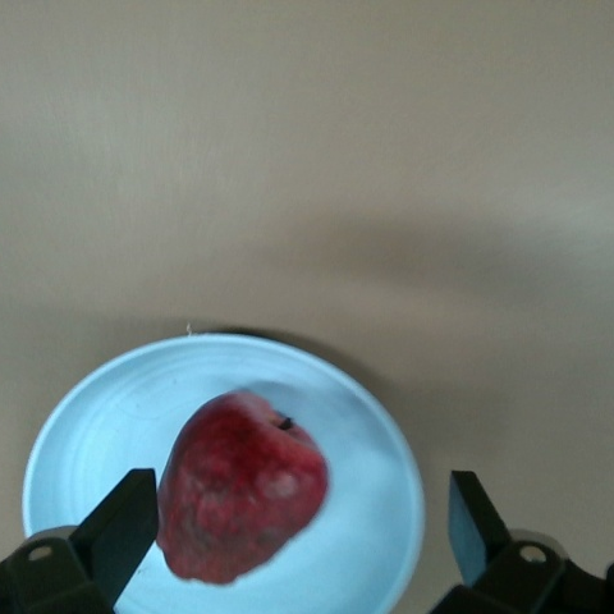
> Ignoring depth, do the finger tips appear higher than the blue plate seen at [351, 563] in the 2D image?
Yes.
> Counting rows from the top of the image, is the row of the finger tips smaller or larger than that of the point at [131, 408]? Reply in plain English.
The row number is larger for the finger tips.
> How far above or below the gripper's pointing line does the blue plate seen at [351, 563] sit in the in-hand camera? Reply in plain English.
In end-effector coordinates, the vertical delta from the gripper's pointing axis to the blue plate seen at [351, 563] is 9 cm down.
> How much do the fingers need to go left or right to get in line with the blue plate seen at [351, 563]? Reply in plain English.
To line the gripper up with the blue plate seen at [351, 563], it needs to move 2 cm right.
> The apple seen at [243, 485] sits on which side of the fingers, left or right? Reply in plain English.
To reach the apple seen at [243, 485], the hand has to go left.
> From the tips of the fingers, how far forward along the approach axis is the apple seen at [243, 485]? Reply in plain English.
Along where the gripper points, the separation between its tips and the apple seen at [243, 485] is 4 cm.
